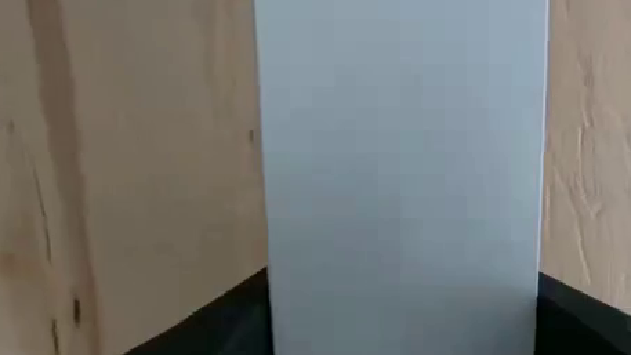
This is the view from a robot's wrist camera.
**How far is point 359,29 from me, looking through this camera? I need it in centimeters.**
7.6 cm

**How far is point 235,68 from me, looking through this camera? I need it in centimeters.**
13.0 cm

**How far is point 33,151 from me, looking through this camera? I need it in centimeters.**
13.3 cm

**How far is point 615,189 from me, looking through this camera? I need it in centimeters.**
12.8 cm

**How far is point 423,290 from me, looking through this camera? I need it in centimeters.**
7.7 cm

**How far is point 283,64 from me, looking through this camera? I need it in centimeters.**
7.7 cm

